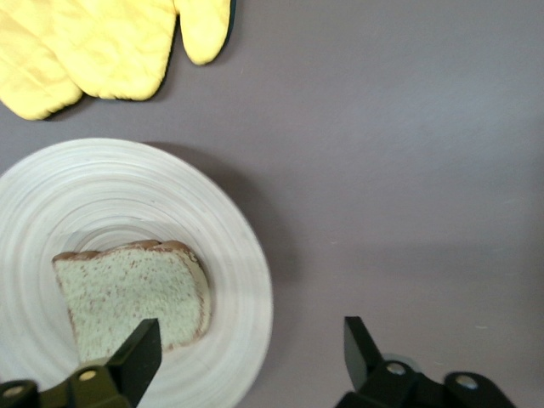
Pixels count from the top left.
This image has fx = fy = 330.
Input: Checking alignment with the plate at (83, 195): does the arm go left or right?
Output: left
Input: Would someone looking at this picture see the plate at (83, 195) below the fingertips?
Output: No.
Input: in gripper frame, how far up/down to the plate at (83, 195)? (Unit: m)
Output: up: 0.053
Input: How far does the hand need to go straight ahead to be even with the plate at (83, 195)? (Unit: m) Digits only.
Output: 0.142
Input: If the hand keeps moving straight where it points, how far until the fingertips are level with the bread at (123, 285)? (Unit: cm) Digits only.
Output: 13.9
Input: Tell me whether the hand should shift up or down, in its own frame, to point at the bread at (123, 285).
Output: down
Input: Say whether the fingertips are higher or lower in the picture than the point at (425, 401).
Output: Higher.
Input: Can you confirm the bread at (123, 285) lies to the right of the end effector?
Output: No.
